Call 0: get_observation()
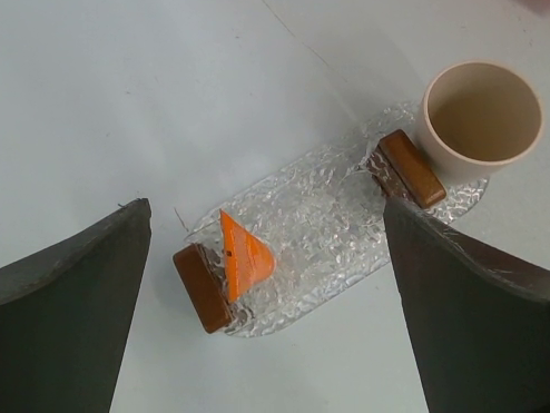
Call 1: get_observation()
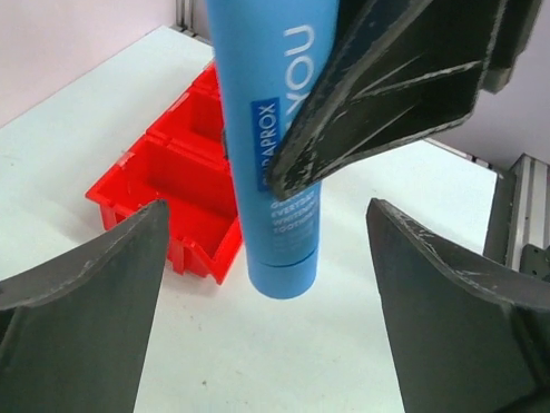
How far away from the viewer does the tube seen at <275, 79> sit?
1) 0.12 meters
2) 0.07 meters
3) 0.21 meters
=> 1
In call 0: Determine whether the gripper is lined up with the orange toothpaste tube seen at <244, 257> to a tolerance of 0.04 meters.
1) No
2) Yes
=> 1
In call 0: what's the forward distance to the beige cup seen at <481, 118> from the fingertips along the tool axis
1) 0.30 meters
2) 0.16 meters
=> 2
